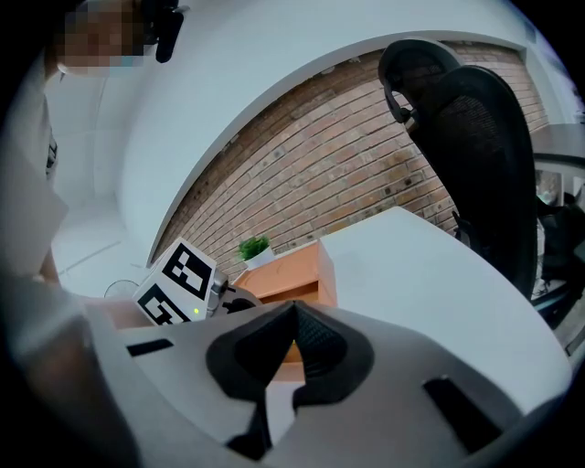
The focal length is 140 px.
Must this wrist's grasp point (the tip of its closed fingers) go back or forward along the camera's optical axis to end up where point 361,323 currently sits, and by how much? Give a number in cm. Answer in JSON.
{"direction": "back", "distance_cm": 3.7}

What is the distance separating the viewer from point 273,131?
62.0 cm

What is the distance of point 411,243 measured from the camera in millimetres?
244

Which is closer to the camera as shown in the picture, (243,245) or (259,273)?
(259,273)

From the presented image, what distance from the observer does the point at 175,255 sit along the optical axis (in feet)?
0.39

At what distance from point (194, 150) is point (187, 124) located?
0.646 feet

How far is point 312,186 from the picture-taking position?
0.67 meters

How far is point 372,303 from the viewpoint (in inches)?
7.17

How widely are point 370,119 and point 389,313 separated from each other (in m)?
0.74

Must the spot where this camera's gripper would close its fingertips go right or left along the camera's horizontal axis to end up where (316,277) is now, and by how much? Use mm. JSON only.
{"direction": "right", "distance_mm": 40}

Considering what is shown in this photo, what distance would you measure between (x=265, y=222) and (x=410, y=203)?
78.9 cm

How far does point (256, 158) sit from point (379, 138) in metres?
0.63

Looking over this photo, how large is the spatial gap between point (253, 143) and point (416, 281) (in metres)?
0.87

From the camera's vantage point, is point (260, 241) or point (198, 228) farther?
point (198, 228)

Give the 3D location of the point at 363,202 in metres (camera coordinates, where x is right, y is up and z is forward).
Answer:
(0.329, 0.147, 0.618)

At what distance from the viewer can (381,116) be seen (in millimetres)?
455

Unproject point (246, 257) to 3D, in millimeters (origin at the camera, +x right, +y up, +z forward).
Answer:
(-163, -82, 450)

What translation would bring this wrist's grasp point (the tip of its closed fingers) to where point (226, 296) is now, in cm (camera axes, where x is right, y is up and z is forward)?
(-9.3, -4.0, 7.3)

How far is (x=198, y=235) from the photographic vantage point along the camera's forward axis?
108.4 centimetres

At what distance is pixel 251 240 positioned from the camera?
0.51 metres

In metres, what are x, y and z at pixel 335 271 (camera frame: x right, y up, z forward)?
(0.098, -0.093, 0.323)

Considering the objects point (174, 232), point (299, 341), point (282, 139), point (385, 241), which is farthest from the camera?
point (174, 232)

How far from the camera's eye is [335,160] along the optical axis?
23.35 inches

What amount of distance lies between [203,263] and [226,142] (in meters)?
0.79

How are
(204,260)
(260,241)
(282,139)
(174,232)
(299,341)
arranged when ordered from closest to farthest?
(299,341)
(204,260)
(260,241)
(282,139)
(174,232)

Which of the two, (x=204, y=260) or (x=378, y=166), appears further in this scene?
(x=378, y=166)

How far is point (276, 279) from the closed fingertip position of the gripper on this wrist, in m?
0.17
